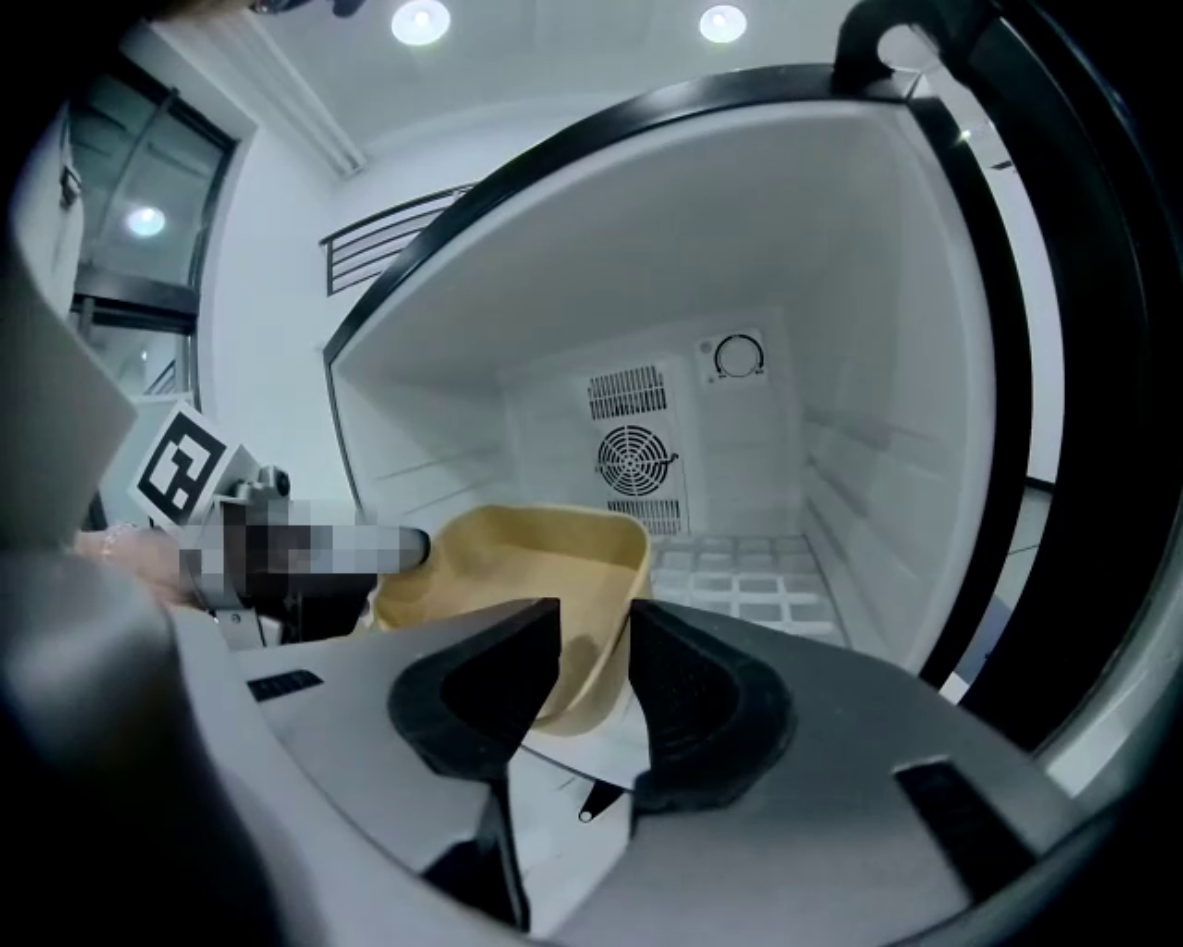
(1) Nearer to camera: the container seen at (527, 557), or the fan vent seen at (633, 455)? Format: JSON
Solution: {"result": "container"}
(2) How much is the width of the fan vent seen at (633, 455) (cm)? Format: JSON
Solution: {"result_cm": 8.0}
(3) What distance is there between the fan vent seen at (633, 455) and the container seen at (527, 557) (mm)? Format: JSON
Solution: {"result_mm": 167}
